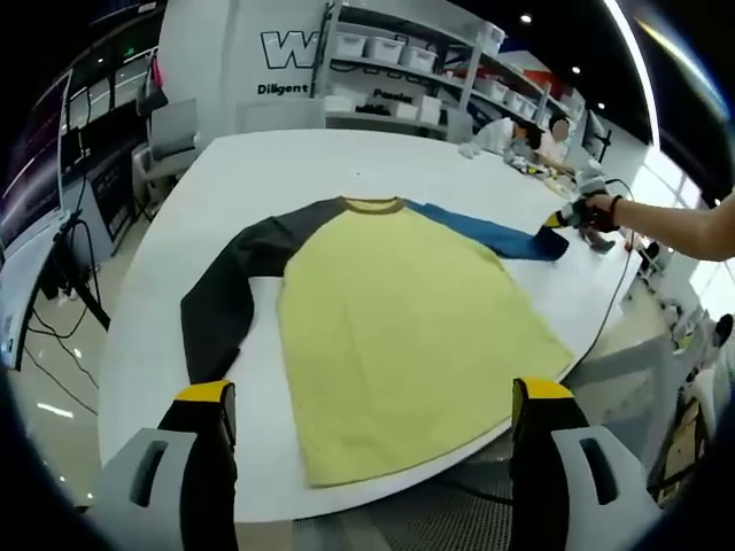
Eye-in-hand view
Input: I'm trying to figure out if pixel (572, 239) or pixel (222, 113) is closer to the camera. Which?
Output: pixel (572, 239)
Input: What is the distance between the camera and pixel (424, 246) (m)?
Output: 0.382
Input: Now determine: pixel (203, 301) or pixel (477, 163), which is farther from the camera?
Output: pixel (477, 163)
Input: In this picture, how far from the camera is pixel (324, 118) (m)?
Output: 1.012
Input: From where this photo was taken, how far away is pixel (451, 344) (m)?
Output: 0.260
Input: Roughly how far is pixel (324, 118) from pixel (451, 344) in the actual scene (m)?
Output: 1.191
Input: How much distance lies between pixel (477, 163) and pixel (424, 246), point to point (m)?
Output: 0.831
